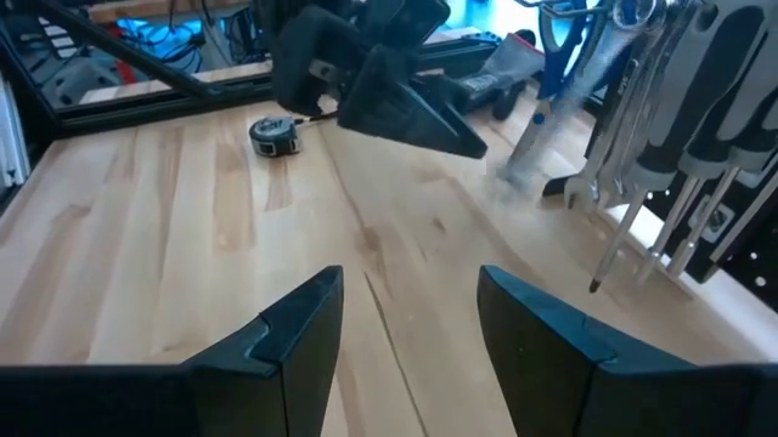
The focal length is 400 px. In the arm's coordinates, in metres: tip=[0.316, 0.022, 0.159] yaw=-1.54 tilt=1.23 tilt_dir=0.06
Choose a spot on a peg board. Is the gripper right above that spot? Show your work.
Peg board: pixel (762, 253)
Where the gripper would land: below the picture
Error right in the picture ~ 0.235 m
Error up in the picture ~ 0.117 m
Picture right, in the arm's axes = (cos(yaw), sin(yaw)) = (cos(-1.54), sin(-1.54)) = (0.031, -1.000)
Picture up, in the arm's axes = (-sin(yaw), cos(yaw)) = (1.000, 0.031)
Move = error right * picture right + error up * picture up = 0.235 * (0.031, -1.000) + 0.117 * (1.000, 0.031) = (0.124, -0.231) m
New position = tip + move = (0.316, 0.022) + (0.124, -0.231) = (0.440, -0.209) m
Length of the move = sqrt(0.124**2 + (-0.231)**2) = 0.262 m
Lined up (within 0.02 m)? 0.262 >= 0.02, so no
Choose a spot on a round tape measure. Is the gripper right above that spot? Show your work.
Round tape measure: pixel (274, 135)
Where the gripper would land: below the picture
Error right in the picture ~ -0.161 m
Error up in the picture ~ 0.360 m
Picture right, in the arm's axes = (cos(yaw), sin(yaw)) = (cos(-1.54), sin(-1.54)) = (0.031, -1.000)
Picture up, in the arm's axes = (-sin(yaw), cos(yaw)) = (1.000, 0.031)
Move = error right * picture right + error up * picture up = -0.161 * (0.031, -1.000) + 0.360 * (1.000, 0.031) = (0.355, 0.172) m
New position = tip + move = (0.316, 0.022) + (0.355, 0.172) = (0.671, 0.194) m
Length of the move = sqrt(0.355**2 + 0.172**2) = 0.394 m
Lined up (within 0.02 m)? 0.394 >= 0.02, so no
